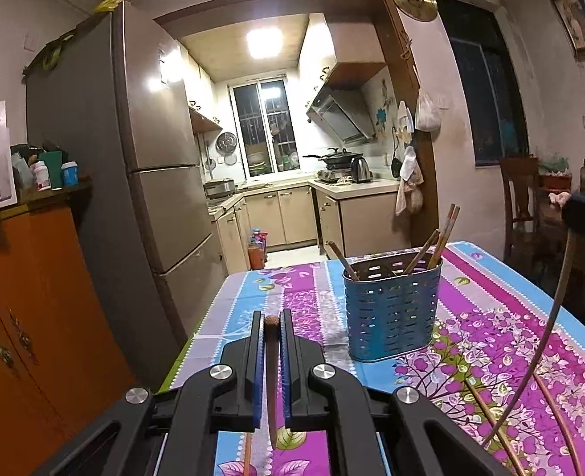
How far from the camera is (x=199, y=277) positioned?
108.9 centimetres

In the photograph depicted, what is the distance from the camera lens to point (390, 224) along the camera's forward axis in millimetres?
1829

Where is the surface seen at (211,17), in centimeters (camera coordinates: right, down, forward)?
(-46.6, -138.6, 124.5)

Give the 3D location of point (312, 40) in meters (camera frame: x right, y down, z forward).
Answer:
(0.216, -1.716, 1.943)

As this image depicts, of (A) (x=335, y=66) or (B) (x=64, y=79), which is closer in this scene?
(B) (x=64, y=79)

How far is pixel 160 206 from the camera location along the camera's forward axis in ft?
2.855

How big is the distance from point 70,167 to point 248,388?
3.078 ft

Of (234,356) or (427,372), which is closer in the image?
(234,356)

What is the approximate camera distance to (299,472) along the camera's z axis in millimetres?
221

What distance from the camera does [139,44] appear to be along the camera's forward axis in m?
0.716

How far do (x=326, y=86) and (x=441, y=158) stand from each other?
1215 millimetres

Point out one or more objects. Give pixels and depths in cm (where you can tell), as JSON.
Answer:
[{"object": "wooden chair", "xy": [520, 201]}, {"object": "brown chopstick", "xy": [271, 388]}, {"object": "table", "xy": [493, 299], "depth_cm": 45.0}, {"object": "orange cabinet", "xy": [4, 321]}, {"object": "blue perforated metal utensil holder", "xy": [390, 308], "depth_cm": 35.9}, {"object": "tall fridge", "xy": [128, 156], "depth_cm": 73.9}]

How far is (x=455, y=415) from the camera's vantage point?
245 mm

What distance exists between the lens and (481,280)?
0.532 metres

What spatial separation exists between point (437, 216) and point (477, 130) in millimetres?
705

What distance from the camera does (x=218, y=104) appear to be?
327.1 centimetres

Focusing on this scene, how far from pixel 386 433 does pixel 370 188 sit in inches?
71.13

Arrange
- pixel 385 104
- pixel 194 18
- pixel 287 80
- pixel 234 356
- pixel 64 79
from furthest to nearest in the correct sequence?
pixel 287 80
pixel 385 104
pixel 194 18
pixel 64 79
pixel 234 356
